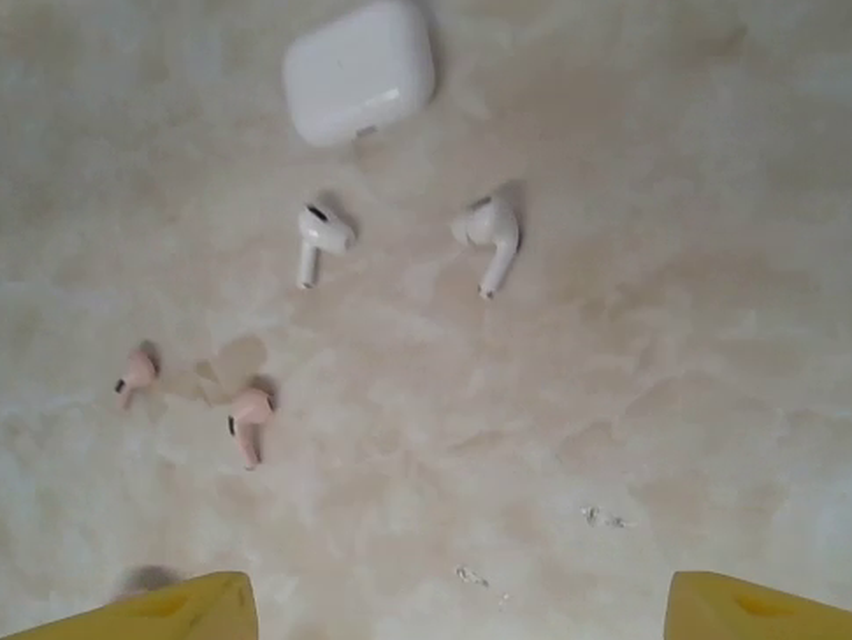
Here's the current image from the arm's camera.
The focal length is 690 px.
Question: For alignment with the gripper, which side of the frame should the white case at (357, 74) be shifted toward?
Answer: right

Question: Assuming the white case at (357, 74) stays put, should the white earbud at (489, 224) be carried down or up in the picture to reach it?
Answer: up

Question: Seen from the wrist camera, is moving the white earbud at (489, 224) toward the white case at (357, 74) a move to the right or to the left?
Answer: left

Question: In the direction the gripper is pointing, would moving 300 mm leave the fingertips short of the white case at (357, 74)?
Answer: no

